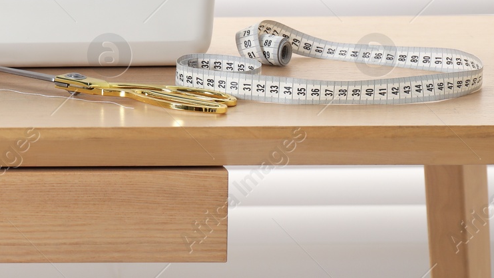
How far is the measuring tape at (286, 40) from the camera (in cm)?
195.6
